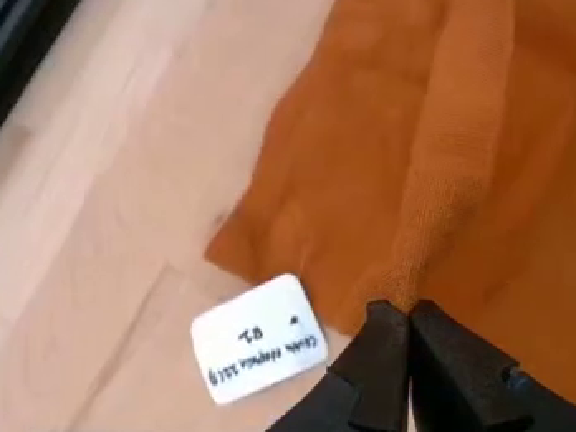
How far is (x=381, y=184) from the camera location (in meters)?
0.20

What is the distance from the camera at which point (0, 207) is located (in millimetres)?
260

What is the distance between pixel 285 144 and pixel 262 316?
2.66 inches

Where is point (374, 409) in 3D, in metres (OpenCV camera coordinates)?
(0.010, 0.023, 0.063)

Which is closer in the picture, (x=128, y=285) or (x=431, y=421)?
(x=431, y=421)

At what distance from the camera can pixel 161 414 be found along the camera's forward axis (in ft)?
0.69

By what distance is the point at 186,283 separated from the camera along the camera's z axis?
21.9 centimetres

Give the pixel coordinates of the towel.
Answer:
[393, 290]

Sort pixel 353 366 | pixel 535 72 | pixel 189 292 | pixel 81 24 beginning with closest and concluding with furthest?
pixel 353 366, pixel 535 72, pixel 189 292, pixel 81 24

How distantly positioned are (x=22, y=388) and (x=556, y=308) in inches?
8.45

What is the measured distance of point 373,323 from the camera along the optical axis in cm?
9.3

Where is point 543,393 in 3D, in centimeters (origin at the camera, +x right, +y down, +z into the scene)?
(3.2, 2.3, 6.4)

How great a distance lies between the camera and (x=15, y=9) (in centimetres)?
25.9

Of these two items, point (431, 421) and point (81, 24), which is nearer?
point (431, 421)

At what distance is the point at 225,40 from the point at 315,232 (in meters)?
0.10

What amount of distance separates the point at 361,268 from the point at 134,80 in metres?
0.14

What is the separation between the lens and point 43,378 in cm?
23.2

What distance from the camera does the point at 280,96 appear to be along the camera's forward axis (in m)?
0.22
